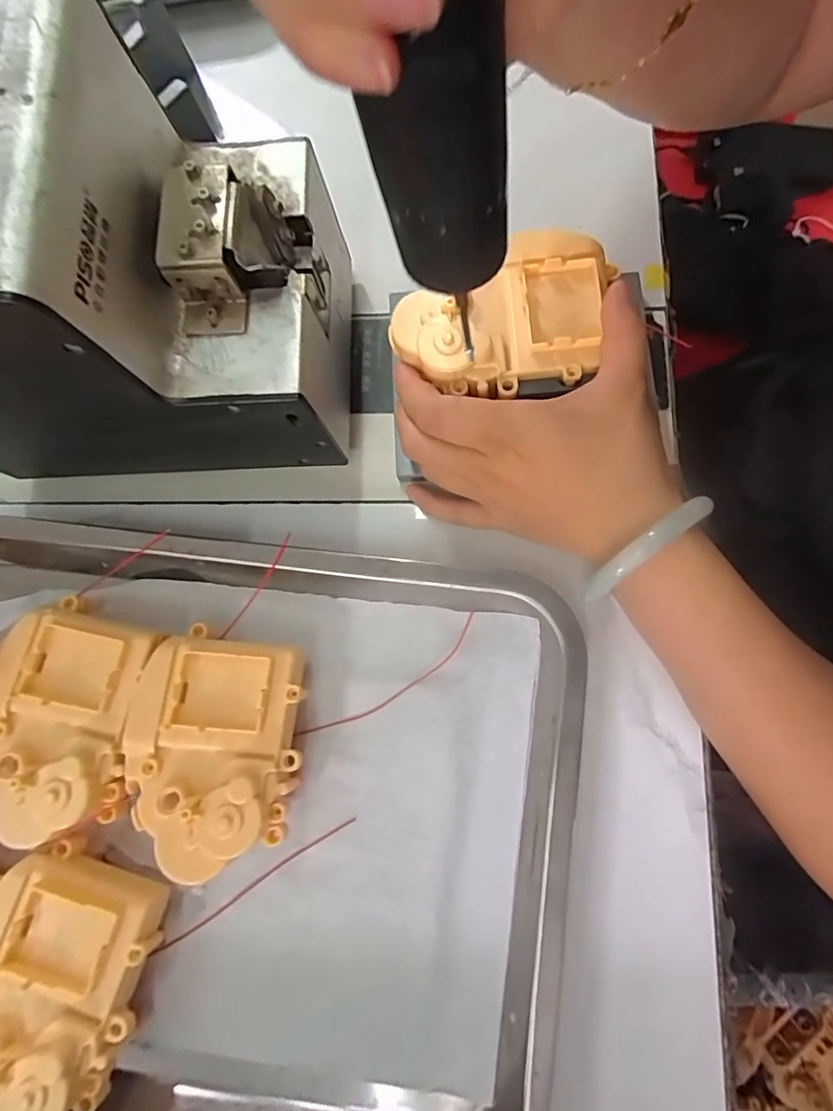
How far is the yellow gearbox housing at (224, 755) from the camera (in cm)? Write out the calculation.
Opposite edges: (203, 625), (203, 884)
Physical size: about 11.6 cm
Size in pixels = 884 - 625 = 259 px
Focal length: about 530 px
Depth = focal length * physical size / size in pixels = 530 * 11.6 / 259 = 23.7 cm
